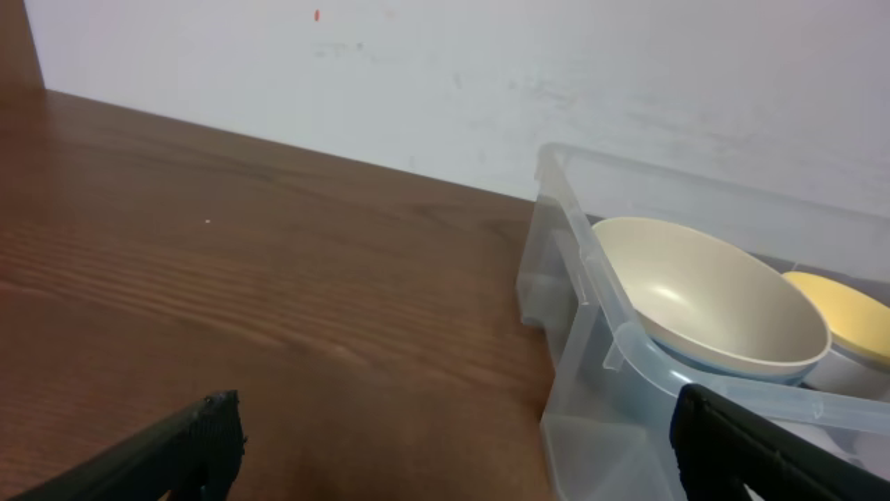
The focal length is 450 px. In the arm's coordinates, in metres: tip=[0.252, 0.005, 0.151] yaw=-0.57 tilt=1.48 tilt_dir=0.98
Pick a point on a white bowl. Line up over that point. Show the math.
White bowl: at (727, 315)
Spot straight below the gripper: below the image
Offset right in the image ~ 0.259 m
Offset up in the image ~ 0.222 m
Image right, in the arm's axes = (cos(yaw), sin(yaw)) = (cos(-0.57), sin(-0.57)) = (0.842, -0.540)
Image up, in the arm's axes = (-sin(yaw), cos(yaw)) = (0.540, 0.842)
Move = offset right * image right + offset up * image up = 0.259 * (0.842, -0.540) + 0.222 * (0.540, 0.842) = (0.338, 0.047) m
New position = tip + move = (0.252, 0.005) + (0.338, 0.047) = (0.590, 0.052) m
Length of the move = sqrt(0.338**2 + 0.047**2) = 0.341 m
Lined up to begin with (within 0.02 m)? 0.341 >= 0.02, so no
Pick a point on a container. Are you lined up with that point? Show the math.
Container: at (619, 382)
Spot straight below the gripper: below the image
Offset right in the image ~ 0.094 m
Offset up in the image ~ 0.079 m
Image right, in the arm's axes = (cos(yaw), sin(yaw)) = (cos(-0.57), sin(-0.57)) = (0.842, -0.540)
Image up, in the arm's axes = (-sin(yaw), cos(yaw)) = (0.540, 0.842)
Move = offset right * image right + offset up * image up = 0.094 * (0.842, -0.540) + 0.079 * (0.540, 0.842) = (0.122, 0.016) m
New position = tip + move = (0.252, 0.005) + (0.122, 0.016) = (0.374, 0.021) m
Length of the move = sqrt(0.122**2 + 0.016**2) = 0.123 m
Lined up (within 0.02 m)? 0.123 >= 0.02, so no
